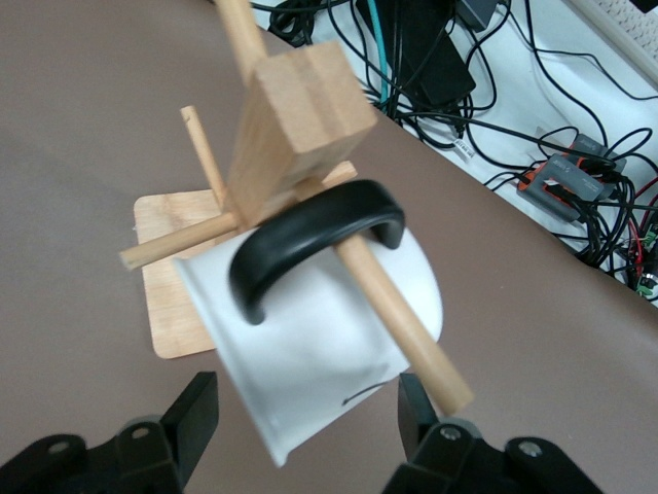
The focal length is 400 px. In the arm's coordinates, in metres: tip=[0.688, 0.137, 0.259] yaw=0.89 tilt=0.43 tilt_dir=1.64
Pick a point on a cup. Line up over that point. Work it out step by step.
Cup: at (330, 341)
Going straight down, the gripper lands at: (307, 402)
Gap right in the picture ≈ 0.000 m
Gap up in the picture ≈ 0.025 m
Picture right, in the arm's axes = (cos(yaw), sin(yaw)) = (cos(0.89), sin(0.89)) = (0.629, 0.777)
Picture up, in the arm's axes = (-sin(yaw), cos(yaw)) = (-0.777, 0.629)
Move = gap right · picture right + gap up · picture up = 0.000 · (0.629, 0.777) + 0.025 · (-0.777, 0.629) = (-0.019, 0.016) m
New position = tip + move = (0.688, 0.137) + (-0.019, 0.016) = (0.669, 0.153) m
Length of the move = √((-0.019)² + 0.016²) = 0.025 m
Lined up already (within 0.02 m)? 0.025 ≥ 0.02, so no
